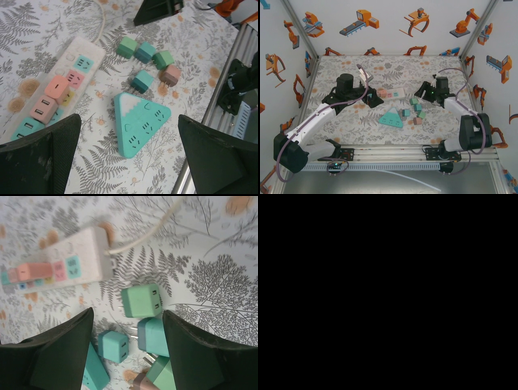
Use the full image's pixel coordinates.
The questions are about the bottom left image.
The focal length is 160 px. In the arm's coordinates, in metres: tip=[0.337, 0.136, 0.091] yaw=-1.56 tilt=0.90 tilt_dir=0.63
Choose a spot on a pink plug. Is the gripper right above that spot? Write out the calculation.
Pink plug: pixel (34, 271)
Spot straight below the gripper: (156, 301)
Error right in the picture ≈ -0.205 m
Error up in the picture ≈ 0.032 m
Picture right, in the arm's axes = (cos(yaw), sin(yaw)) = (cos(-1.56), sin(-1.56)) = (0.011, -1.000)
Picture up, in the arm's axes = (-sin(yaw), cos(yaw)) = (1.000, 0.011)
Move = error right × picture right + error up × picture up = -0.205 × (0.011, -1.000) + 0.032 × (1.000, 0.011) = (0.030, 0.205) m
New position = tip + move = (0.337, 0.136) + (0.030, 0.205) = (0.367, 0.341) m
Length of the move = √(0.030² + 0.205²) = 0.207 m
Lined up (within 0.02 m)? 0.207 ≥ 0.02, so no
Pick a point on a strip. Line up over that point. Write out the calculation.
Strip: pixel (68, 262)
Spot straight below the gripper: (156, 301)
Error right in the picture ≈ -0.154 m
Error up in the picture ≈ 0.047 m
Picture right, in the arm's axes = (cos(yaw), sin(yaw)) = (cos(-1.56), sin(-1.56)) = (0.011, -1.000)
Picture up, in the arm's axes = (-sin(yaw), cos(yaw)) = (1.000, 0.011)
Move = error right × picture right + error up × picture up = -0.154 × (0.011, -1.000) + 0.047 × (1.000, 0.011) = (0.045, 0.155) m
New position = tip + move = (0.337, 0.136) + (0.045, 0.155) = (0.382, 0.291) m
Length of the move = √(0.045² + 0.155²) = 0.161 m
Lined up before moving (within 0.02 m)? 0.161 ≥ 0.02, so no
